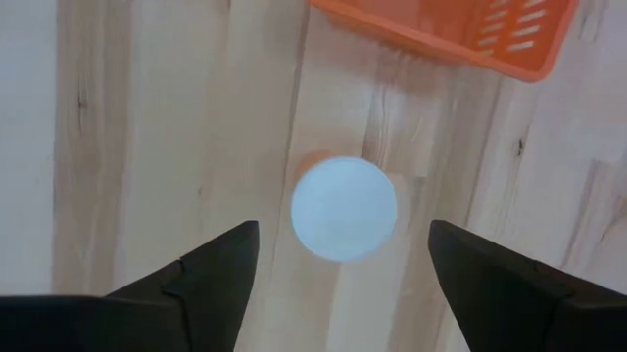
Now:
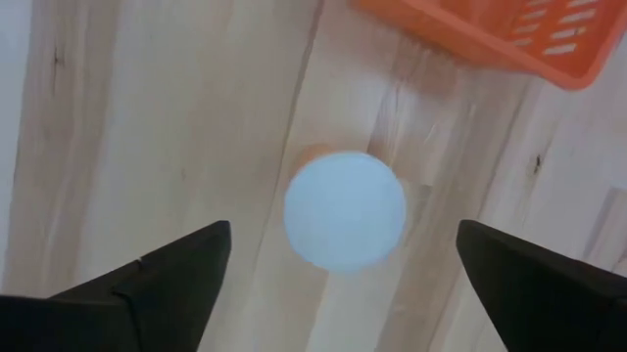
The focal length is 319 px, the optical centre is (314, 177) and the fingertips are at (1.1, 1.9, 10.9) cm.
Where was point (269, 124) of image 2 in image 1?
[272, 136]
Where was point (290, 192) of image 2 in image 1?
[296, 196]
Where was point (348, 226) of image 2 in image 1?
[348, 221]
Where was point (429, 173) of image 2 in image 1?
[421, 165]
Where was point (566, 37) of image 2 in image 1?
[525, 35]
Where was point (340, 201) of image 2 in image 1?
[339, 200]
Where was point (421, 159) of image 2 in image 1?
[412, 154]
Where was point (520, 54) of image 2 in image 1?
[484, 57]
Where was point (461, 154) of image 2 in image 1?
[449, 145]
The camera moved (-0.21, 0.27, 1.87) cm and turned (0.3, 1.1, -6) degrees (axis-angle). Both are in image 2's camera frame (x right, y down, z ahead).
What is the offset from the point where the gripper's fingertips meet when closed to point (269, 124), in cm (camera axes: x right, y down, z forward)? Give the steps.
Match in image 1: (272, 136)
Lens distortion: small
Without the rotation = (272, 136) rotated by (-0.3, -1.1, 6) degrees = (270, 133)
Disparity in y = 133 − 124 = 9 px, too small to triangulate
Estimated depth ≈ 17.0 cm
Right of the camera = (x − centre x) × depth / focal length = (269 − 314) × 17.0 / 319 = -2.4 cm
Down from the camera = (y − centre y) × depth / focal length = (124 − 177) × 17.0 / 319 = -2.8 cm
Offset = (right, down, depth) − fingertips = (-2.4, -2.8, 17.0) − (1.1, 1.9, 10.9) = (-3.5, -4.7, 6.1) cm
Between the fingers? no
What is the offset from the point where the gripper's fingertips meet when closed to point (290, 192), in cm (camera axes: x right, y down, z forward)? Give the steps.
Match in image 1: (296, 196)
Lens distortion: small
Without the rotation = (296, 196) rotated by (-0.3, -1.1, 6) degrees = (288, 195)
Disparity in y = 195 − 192 = 3 px, too small to triangulate
Estimated depth ≈ 11.1 cm
Right of the camera = (x − centre x) × depth / focal length = (290 − 314) × 11.1 / 319 = -0.8 cm
Down from the camera = (y − centre y) × depth / focal length = (192 − 177) × 11.1 / 319 = 0.5 cm
Offset = (right, down, depth) − fingertips = (-0.8, 0.5, 11.1) − (1.1, 1.9, 10.9) = (-1.9, -1.4, 0.2) cm
Between the fingers? maybe
